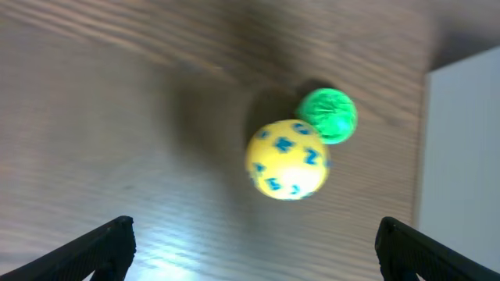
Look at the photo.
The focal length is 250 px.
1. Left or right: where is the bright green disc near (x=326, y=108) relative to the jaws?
Going by the photo, right.
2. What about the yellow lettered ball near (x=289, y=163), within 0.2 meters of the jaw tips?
Yep.
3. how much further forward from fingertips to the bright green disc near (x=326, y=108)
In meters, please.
Around 0.15 meters forward.
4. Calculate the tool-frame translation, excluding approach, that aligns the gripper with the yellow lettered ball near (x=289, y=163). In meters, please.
It's 0.03 meters right and 0.02 meters down.
